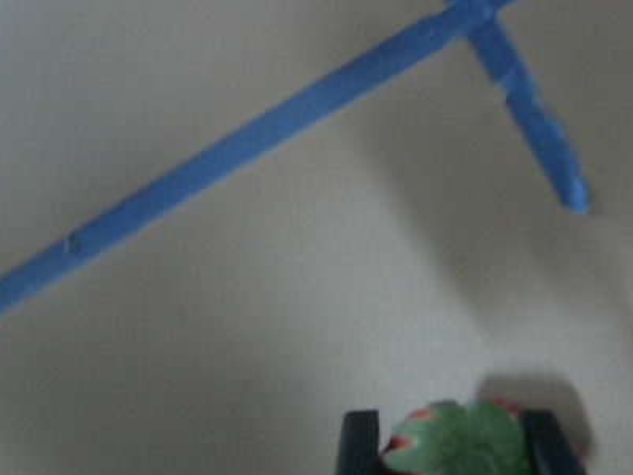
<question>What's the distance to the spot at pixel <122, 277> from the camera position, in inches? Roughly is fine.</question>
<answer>~9 in.</answer>
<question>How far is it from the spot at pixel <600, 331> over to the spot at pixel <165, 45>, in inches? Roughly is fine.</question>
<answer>~6 in.</answer>
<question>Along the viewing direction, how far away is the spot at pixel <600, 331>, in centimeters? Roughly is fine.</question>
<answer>~20 cm.</answer>
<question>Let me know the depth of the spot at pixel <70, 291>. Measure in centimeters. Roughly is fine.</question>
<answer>~23 cm.</answer>
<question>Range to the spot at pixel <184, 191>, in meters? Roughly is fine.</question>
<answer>~0.22 m.</answer>
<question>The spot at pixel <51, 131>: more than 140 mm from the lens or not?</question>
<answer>Yes.</answer>
